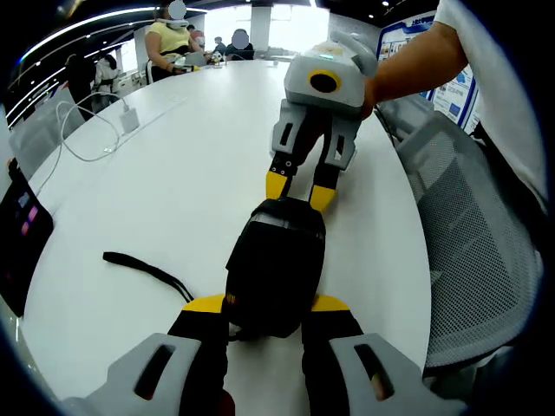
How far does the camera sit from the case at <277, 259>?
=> 0.082 meters
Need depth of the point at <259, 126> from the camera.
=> 0.327 meters
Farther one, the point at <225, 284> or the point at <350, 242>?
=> the point at <350, 242>
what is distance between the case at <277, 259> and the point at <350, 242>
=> 0.133 meters
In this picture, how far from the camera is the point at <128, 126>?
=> 0.304 meters
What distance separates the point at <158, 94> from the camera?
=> 0.538 meters
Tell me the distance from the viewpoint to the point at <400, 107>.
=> 1.023 meters
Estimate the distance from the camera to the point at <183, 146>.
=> 0.272 meters
